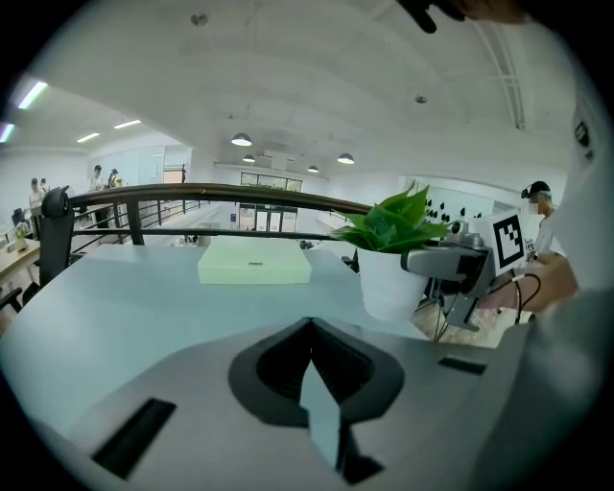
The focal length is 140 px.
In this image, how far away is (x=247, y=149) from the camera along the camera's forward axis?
562.6 centimetres

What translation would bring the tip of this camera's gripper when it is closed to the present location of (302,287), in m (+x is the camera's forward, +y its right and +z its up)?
(0.318, -0.021, -0.064)

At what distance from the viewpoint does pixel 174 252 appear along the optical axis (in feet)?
1.509

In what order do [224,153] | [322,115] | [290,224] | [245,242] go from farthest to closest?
1. [290,224]
2. [224,153]
3. [322,115]
4. [245,242]

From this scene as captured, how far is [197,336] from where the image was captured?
0.210m

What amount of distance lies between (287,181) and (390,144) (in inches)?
194.57

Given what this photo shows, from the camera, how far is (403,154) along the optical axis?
3.211 metres

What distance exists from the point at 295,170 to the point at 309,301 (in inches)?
298.53

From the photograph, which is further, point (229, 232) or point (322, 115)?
point (322, 115)

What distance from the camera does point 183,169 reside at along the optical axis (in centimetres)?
344.0

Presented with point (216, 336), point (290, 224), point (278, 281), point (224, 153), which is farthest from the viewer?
point (290, 224)

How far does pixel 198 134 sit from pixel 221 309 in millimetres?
5565

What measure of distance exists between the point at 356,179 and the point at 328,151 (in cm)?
181.7

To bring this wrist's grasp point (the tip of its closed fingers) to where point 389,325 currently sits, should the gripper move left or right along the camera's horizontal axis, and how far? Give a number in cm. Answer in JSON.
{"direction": "right", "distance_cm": 20.6}

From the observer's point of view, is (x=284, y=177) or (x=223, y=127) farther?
(x=284, y=177)

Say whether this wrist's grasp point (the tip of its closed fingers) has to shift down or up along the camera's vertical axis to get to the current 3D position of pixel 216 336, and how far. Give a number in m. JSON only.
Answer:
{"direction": "down", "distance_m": 0.114}

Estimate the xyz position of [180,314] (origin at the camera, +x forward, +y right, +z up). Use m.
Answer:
(0.240, -0.274, -0.143)

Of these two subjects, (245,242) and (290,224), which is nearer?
(245,242)

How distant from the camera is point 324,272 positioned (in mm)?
536

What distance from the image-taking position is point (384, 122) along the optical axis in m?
2.941

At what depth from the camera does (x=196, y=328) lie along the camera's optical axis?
8.82 inches

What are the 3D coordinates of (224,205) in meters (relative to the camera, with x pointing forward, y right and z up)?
(6.963, -4.413, 2.274)

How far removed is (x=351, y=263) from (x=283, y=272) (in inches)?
30.29

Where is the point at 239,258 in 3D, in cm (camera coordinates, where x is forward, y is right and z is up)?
(39.8, -19.6, -2.9)

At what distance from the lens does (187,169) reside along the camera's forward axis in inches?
140.18

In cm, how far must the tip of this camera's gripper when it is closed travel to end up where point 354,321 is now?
27.5

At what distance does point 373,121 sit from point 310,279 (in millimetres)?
4825
